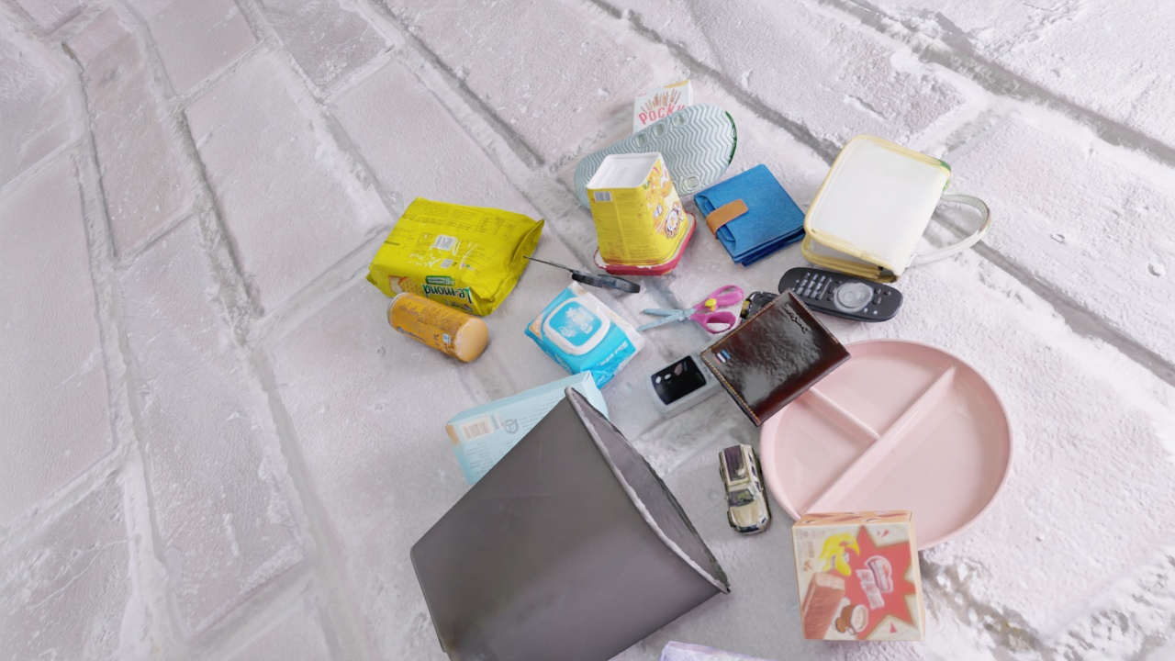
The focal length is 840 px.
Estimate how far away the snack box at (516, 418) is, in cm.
94.1
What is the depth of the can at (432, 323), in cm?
111.5
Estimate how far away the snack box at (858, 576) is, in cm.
70.6
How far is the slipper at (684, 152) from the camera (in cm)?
111.0
